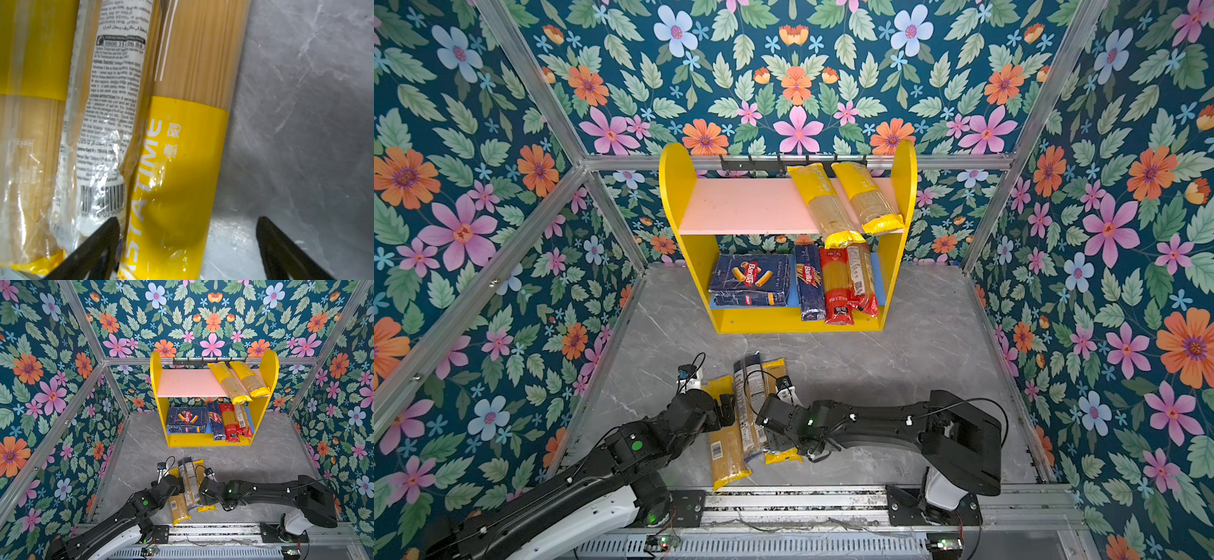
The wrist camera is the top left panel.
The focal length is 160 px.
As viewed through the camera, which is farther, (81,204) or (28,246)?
(28,246)

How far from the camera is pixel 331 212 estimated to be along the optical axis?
4.95 inches

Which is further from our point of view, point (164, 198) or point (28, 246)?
point (28, 246)

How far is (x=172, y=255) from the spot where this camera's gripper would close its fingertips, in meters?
0.032

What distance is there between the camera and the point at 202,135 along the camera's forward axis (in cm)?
10.8

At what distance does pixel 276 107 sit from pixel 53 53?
0.190 m

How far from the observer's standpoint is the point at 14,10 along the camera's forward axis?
12.5cm

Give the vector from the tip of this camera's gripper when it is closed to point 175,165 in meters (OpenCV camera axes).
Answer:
(-0.006, -0.032, 0.012)

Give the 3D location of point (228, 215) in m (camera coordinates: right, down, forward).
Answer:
(0.035, 0.060, 0.136)

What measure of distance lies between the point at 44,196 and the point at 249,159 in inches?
6.83

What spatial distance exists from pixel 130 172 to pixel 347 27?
0.198 meters

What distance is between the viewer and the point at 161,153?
109mm

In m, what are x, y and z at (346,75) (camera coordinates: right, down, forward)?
(0.126, -0.048, 0.123)

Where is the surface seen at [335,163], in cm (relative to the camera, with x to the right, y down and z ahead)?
(11.7, 1.7, 12.5)

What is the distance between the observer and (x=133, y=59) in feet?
0.324

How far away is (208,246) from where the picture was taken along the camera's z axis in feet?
0.453

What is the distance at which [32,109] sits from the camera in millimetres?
127

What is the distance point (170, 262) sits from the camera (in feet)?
0.364

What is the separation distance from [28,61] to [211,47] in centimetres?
14.8

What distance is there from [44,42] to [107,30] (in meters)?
0.069

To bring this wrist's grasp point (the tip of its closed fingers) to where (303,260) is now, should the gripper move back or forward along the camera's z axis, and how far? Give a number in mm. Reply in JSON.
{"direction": "back", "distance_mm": 31}

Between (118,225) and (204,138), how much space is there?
75mm

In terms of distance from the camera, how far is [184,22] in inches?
4.28

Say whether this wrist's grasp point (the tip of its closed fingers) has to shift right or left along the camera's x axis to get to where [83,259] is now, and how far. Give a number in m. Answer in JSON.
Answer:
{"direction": "left", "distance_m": 0.041}
